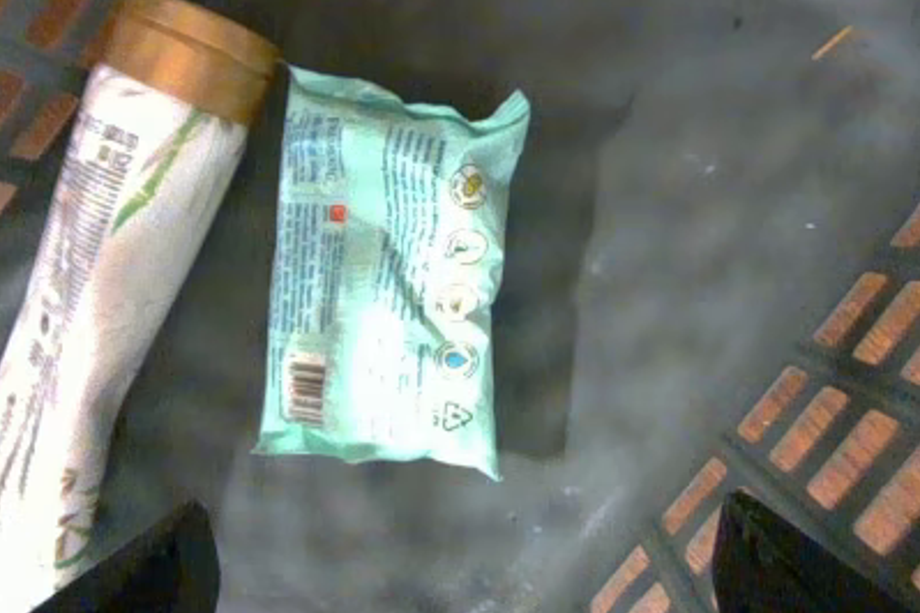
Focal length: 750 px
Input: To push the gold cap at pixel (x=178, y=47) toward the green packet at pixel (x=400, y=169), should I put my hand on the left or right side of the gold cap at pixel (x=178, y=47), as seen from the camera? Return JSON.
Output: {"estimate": "left"}
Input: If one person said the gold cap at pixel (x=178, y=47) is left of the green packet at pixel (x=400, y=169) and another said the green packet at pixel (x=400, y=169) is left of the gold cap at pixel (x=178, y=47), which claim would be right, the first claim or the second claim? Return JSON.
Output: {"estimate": "the first claim"}
